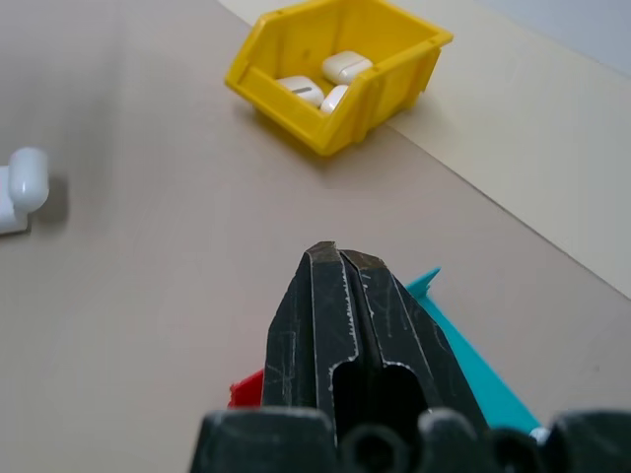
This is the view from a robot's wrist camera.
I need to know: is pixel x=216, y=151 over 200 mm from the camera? yes
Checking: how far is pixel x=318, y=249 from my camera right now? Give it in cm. about 8.1 cm
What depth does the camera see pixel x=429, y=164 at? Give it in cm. about 34.0 cm
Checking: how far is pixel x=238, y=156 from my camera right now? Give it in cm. about 31.4 cm
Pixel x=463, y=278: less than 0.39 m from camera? yes
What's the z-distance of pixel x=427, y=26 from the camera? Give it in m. about 0.339 m
